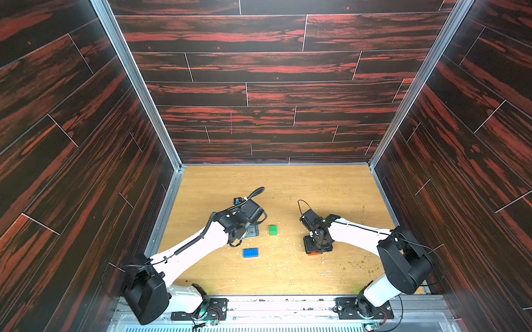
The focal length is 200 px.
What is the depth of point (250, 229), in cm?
73.2
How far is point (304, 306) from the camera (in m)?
0.77
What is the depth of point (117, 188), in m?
0.77
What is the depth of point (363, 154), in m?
1.22
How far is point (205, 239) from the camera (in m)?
0.50
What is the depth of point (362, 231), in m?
0.55
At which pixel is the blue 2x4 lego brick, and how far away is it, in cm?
(252, 253), 86.9 cm
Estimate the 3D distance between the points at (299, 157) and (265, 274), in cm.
68.4
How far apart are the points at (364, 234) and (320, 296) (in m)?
0.41
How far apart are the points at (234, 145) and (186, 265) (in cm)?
77.7
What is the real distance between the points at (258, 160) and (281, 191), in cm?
26.6
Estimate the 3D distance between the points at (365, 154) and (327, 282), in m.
0.78
